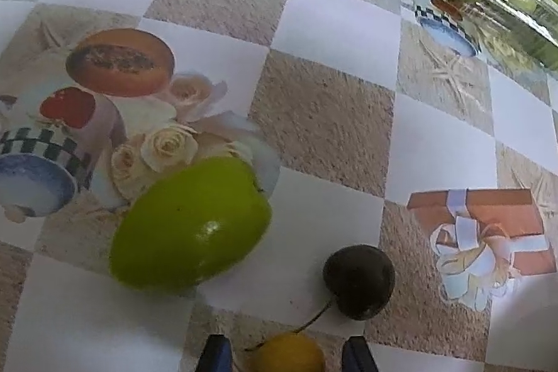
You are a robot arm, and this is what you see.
Input: Pushing the green fruit at (204, 216) in a straight line until it touches the small yellow fruit at (288, 364): which way does the green fruit at (204, 216) travel in the camera's view, right or left?
Output: right
Input: Suppose a gust pushed the small yellow fruit at (288, 364) rightward in the camera's view. Would that bring it nearer to the green fruit at (204, 216) side to side?
Output: no
Input: With a gradient filter shading the lower part of the frame, which of the green fruit at (204, 216) or the small yellow fruit at (288, 364) receives heavier shading?
Output: the small yellow fruit
Input: Using screen coordinates where y increases downward, is the dy needed to move a cursor from the small yellow fruit at (288, 364) to the green fruit at (204, 216) positive or negative?
Output: negative
